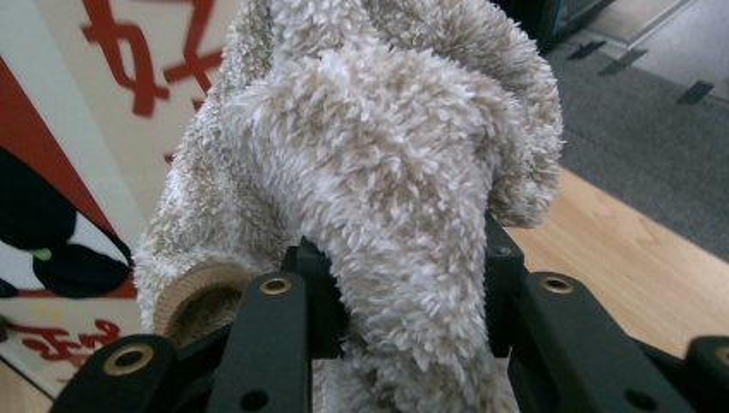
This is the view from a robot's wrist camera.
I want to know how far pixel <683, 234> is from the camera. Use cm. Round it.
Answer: around 96cm
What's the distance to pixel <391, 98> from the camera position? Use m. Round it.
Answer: around 0.08m
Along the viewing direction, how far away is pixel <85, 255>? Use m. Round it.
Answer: around 0.18m
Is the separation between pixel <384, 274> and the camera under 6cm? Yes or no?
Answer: no
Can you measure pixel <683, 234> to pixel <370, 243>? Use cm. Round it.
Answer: around 121cm
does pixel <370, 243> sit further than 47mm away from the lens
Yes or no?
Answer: yes
